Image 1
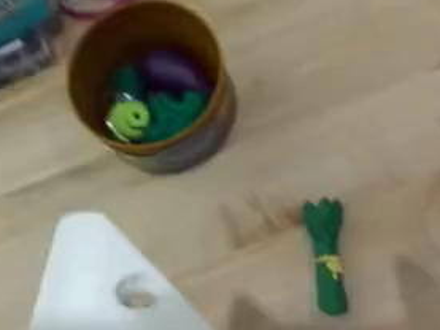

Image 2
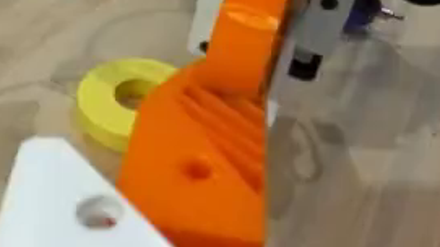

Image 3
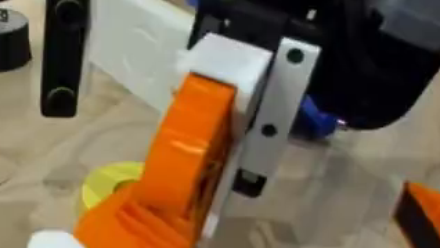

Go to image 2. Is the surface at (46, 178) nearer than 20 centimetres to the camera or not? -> Yes.
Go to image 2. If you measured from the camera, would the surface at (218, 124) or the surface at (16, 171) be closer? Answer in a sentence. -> The surface at (16, 171) is closer.
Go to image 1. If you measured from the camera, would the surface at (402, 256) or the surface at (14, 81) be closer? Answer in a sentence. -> The surface at (402, 256) sits closer.
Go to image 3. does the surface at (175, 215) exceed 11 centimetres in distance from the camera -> Yes.
